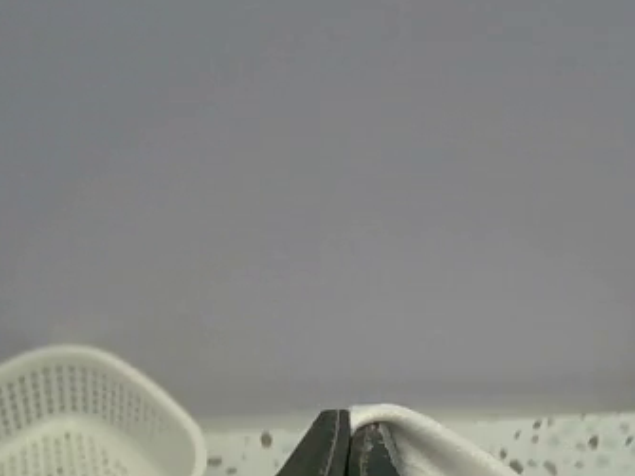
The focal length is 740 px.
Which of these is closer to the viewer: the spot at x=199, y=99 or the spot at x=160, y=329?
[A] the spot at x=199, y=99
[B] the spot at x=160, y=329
A

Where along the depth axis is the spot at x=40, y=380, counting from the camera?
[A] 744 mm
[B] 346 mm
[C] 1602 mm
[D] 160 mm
A

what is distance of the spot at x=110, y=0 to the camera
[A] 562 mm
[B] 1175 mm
A

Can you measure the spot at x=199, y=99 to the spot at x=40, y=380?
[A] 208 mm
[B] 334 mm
B

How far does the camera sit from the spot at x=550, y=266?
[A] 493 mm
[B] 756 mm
B

